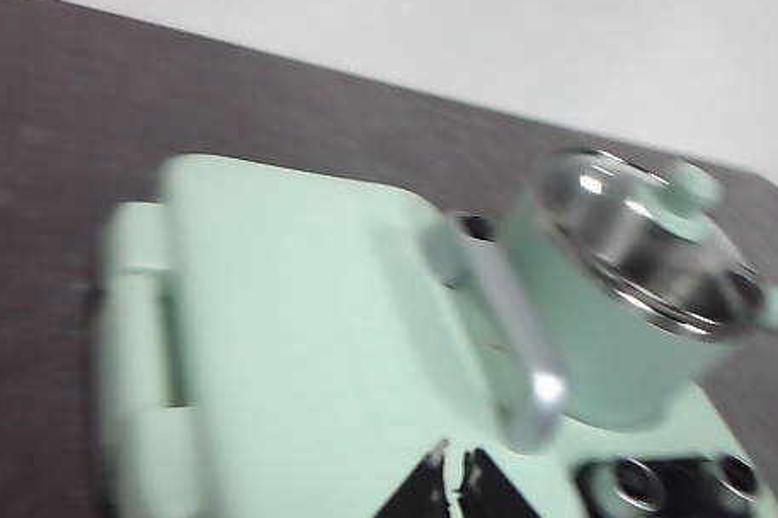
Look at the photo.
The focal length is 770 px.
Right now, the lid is 0.343 meters from the gripper tips.
